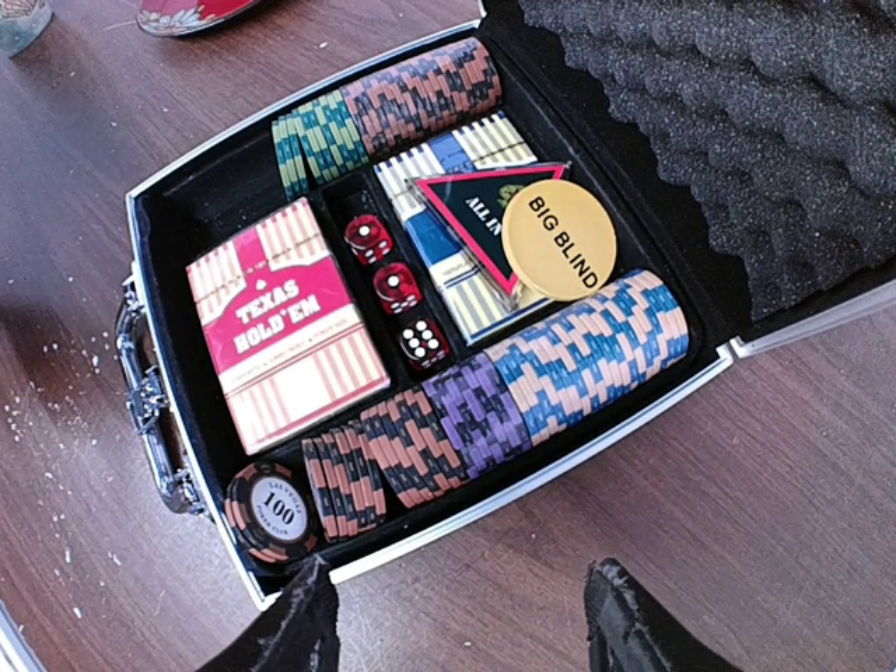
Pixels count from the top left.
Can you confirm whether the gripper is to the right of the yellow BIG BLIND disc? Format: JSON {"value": false}
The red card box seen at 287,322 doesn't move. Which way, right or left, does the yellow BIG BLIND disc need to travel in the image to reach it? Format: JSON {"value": "left"}
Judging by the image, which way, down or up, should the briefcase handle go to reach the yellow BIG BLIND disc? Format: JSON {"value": "up"}
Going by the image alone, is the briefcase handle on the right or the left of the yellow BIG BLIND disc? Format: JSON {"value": "left"}
